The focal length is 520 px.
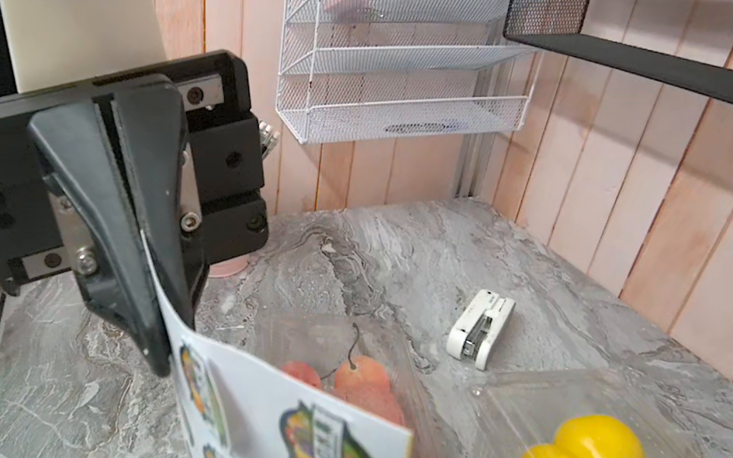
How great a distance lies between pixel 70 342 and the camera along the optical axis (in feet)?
1.57

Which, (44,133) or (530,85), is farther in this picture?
(530,85)

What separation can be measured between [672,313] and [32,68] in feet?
2.37

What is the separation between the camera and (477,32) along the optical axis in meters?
0.74

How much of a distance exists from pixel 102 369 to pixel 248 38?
0.47 meters

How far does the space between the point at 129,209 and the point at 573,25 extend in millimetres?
705

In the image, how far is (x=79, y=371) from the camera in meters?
0.45

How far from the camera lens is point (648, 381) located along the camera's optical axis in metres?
0.60

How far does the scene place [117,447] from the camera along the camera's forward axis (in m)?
0.40

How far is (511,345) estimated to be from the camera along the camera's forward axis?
606 mm

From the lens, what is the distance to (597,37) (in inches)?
28.96

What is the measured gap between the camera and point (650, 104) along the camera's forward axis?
70.1 cm

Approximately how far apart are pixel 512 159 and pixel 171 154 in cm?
81.2

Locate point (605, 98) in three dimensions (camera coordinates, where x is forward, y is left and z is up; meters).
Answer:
(0.751, -0.289, 0.157)

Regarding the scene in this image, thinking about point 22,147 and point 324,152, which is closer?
point 22,147

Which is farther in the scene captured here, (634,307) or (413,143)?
(413,143)

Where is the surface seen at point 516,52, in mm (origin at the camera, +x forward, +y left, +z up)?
(740, -183, 216)
